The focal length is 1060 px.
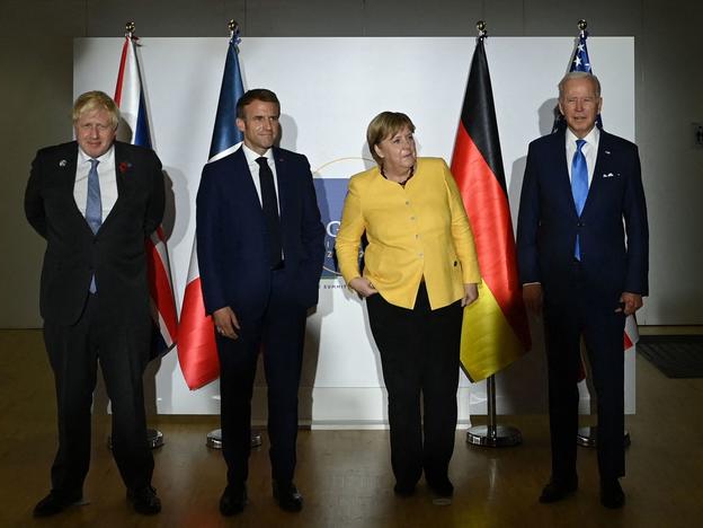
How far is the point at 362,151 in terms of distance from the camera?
5226mm

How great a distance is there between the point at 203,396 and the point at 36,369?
241 cm

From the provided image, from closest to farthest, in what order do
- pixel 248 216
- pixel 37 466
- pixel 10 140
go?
pixel 248 216, pixel 37 466, pixel 10 140

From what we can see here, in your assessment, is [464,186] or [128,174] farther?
[464,186]

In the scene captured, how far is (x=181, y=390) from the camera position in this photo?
17.7 ft

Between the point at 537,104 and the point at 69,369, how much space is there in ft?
8.51

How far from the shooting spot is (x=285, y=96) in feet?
17.1

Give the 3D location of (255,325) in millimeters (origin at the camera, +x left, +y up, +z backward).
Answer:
(357, -228, -3946)

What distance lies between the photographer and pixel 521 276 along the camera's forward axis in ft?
13.5

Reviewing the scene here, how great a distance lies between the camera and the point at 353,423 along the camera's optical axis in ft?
17.6

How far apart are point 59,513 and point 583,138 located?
243 cm

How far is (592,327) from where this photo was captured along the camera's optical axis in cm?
397

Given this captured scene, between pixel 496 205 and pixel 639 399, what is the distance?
1827 millimetres

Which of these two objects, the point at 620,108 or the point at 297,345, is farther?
the point at 620,108

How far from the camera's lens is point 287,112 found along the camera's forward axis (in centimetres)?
523

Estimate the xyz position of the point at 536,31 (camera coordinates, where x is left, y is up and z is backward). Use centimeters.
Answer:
(-157, 197, -897)

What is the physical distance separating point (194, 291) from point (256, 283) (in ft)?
3.87

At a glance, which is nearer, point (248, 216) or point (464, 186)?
point (248, 216)

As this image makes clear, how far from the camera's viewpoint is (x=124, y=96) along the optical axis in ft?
16.5

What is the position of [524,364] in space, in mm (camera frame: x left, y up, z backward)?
(-866, -505, -5307)

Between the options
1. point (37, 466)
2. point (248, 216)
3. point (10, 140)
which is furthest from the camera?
point (10, 140)

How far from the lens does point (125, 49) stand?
5.05 meters

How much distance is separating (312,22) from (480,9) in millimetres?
1422
